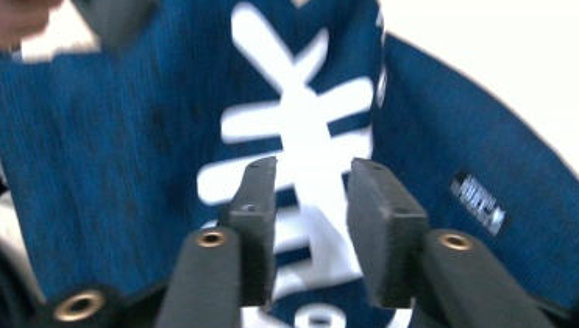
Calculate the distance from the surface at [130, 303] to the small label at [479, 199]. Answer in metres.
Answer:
0.197 metres
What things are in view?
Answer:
Navy fabric with a white print, a small dark tag, gripper jaws
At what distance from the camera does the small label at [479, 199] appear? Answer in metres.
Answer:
0.201 metres
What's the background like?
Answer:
A plain, pale white area shows behind the fabric at the upper right.
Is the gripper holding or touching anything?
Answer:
The jaws are in front of the navy fabric, but it isn't clear whether they are touching it.
